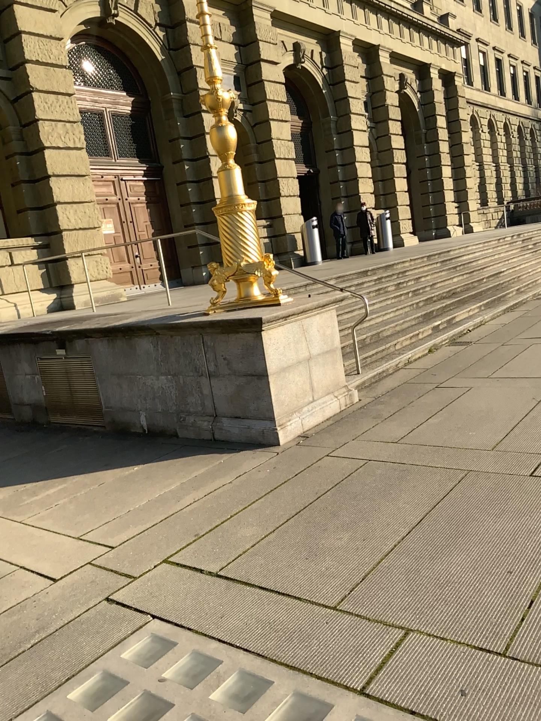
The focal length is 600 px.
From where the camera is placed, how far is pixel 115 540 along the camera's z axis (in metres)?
3.67

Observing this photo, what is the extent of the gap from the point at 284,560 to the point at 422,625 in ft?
2.92

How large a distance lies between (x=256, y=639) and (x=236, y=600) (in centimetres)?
33

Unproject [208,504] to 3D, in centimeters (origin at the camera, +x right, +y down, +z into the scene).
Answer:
(-41, 102, 405)

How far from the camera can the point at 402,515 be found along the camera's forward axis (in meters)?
3.41

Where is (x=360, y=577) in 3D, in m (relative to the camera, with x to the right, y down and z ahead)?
(0.43, 1.07, 2.84)

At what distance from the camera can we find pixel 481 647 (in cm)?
222

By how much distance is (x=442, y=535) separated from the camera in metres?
3.10

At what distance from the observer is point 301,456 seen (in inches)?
183

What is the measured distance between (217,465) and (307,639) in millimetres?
2410

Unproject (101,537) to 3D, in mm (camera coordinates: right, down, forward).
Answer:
(-1046, 1156, 3738)

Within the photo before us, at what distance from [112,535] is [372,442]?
6.82 feet

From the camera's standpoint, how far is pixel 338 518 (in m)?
3.52

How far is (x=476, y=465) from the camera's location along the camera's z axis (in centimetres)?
399

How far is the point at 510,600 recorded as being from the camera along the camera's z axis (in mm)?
2475

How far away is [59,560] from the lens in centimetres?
351
